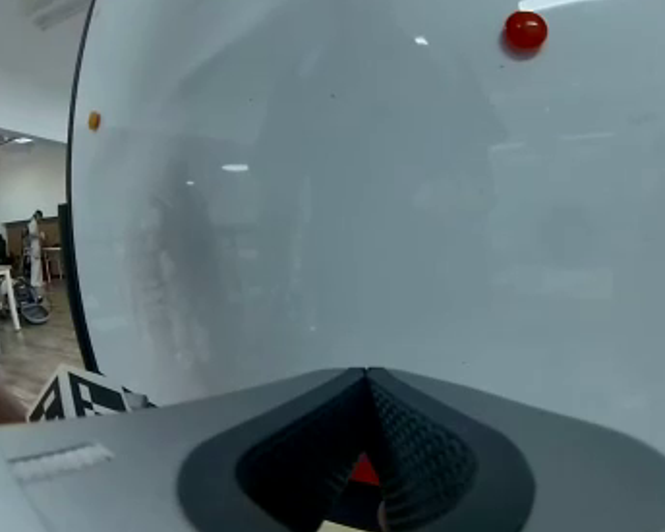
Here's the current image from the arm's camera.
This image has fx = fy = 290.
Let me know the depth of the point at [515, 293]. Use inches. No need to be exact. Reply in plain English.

In camera coordinates, the point at [515, 293] has a depth of 7 inches.

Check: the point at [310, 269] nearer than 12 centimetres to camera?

no

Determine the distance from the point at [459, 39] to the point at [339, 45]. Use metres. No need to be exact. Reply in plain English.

A string stretched from the point at [459, 39] to the point at [339, 45] would measure 0.09 metres.

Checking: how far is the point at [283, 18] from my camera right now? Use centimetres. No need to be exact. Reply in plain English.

The point at [283, 18] is at a depth of 21 centimetres.

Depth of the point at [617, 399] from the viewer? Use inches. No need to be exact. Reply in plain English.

Looking through the camera, the point at [617, 399] is about 6 inches away.

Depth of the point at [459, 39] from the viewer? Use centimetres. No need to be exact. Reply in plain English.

From where the picture was taken, the point at [459, 39] is about 15 centimetres away.

